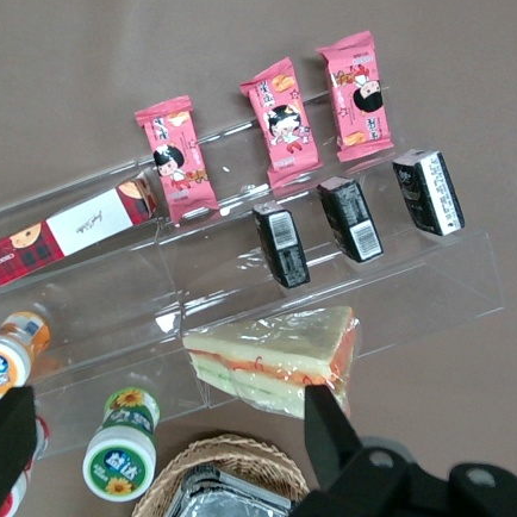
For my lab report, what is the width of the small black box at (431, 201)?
4.2 cm
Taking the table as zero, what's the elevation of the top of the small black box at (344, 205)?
14.5 cm
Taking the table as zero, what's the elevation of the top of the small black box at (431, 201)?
14.4 cm
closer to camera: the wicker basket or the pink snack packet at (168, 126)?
the pink snack packet
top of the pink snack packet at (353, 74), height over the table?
6.9 cm
